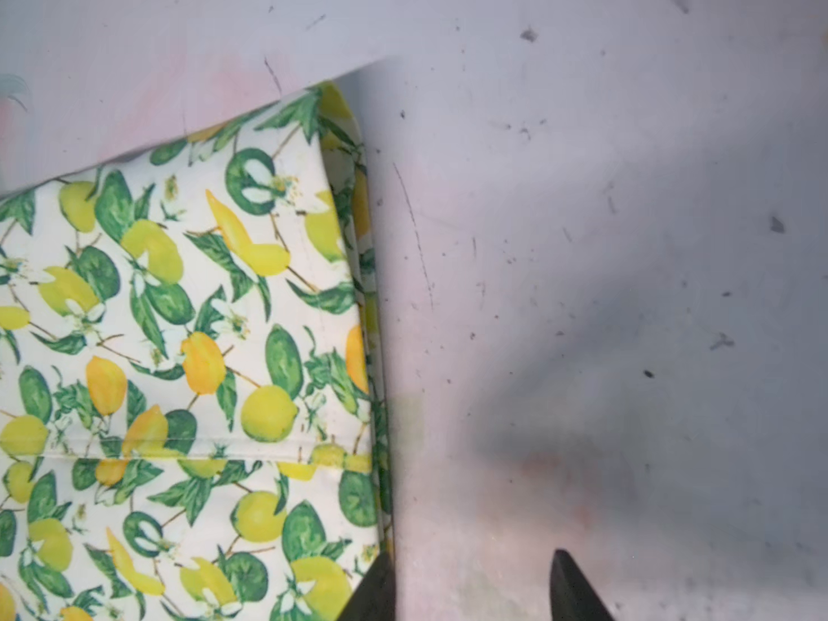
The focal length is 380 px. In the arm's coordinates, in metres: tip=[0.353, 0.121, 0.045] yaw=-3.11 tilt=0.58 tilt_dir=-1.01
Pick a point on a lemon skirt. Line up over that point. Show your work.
Lemon skirt: pixel (155, 480)
Going straight down, the gripper lands at: (494, 518)
Gap right in the image: about -0.152 m
Gap up in the image: about 0.001 m
Image right, in the arm's axes = (cos(yaw), sin(yaw)) = (cos(-3.11), sin(-3.11)) = (-1.000, -0.032)
Image up, in the arm's axes = (-sin(yaw), cos(yaw)) = (0.032, -1.000)
Move = gap right * image right + gap up * image up = -0.152 * (-1.000, -0.032) + 0.001 * (0.032, -1.000) = (0.152, 0.004) m
Target = tip + move = (0.353, 0.121) + (0.152, 0.004) = (0.505, 0.125) m
Length of the move = sqrt(0.152^2 + 0.004^2) = 0.152 m
Lined up before moving (within 0.02 m)? 0.152 >= 0.02, so no
